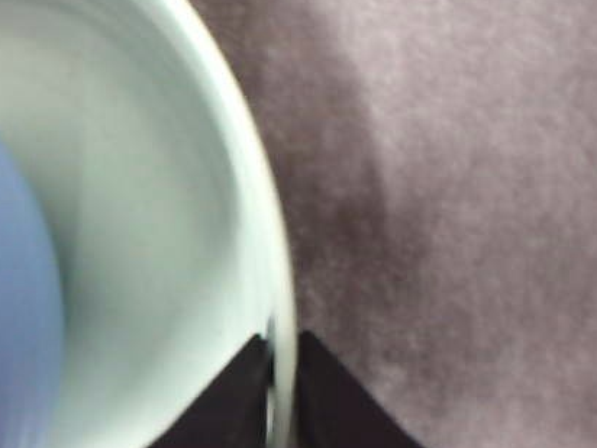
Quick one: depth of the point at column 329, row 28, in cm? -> 13.4 cm
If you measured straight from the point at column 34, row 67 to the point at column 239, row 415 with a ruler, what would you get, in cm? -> 10.0 cm
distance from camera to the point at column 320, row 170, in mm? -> 134 mm
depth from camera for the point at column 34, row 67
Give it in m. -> 0.149 m
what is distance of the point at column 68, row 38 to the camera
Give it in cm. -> 14.4 cm
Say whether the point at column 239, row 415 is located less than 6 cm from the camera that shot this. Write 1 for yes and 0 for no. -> 0
